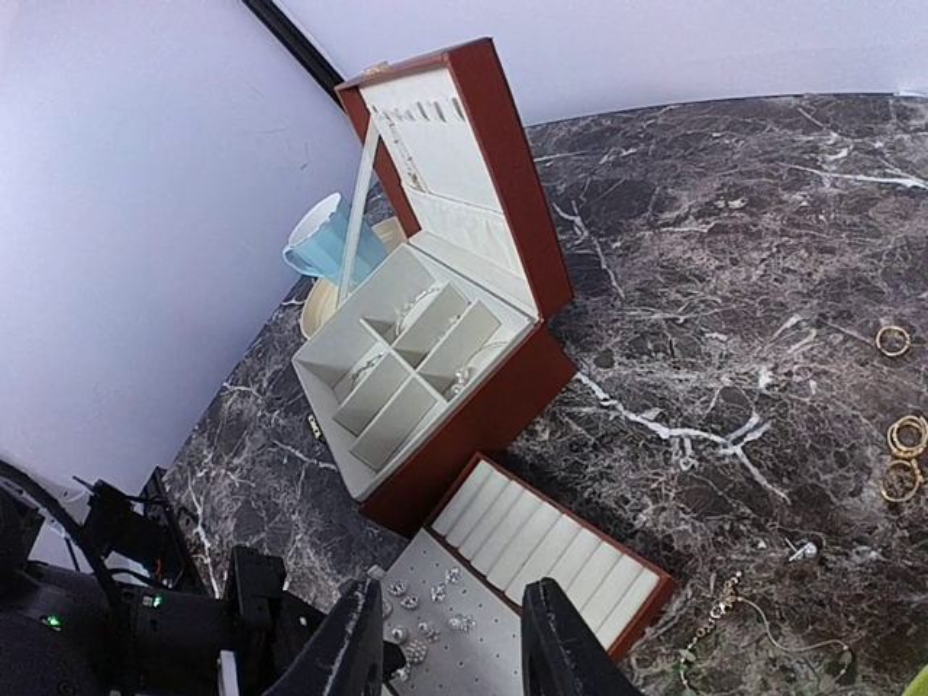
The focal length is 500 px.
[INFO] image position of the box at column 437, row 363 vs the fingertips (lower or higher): higher
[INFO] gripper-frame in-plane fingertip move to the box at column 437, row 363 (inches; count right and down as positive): (-0.5, 3.7)
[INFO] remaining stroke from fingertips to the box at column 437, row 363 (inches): 11.4
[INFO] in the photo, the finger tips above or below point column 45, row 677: above
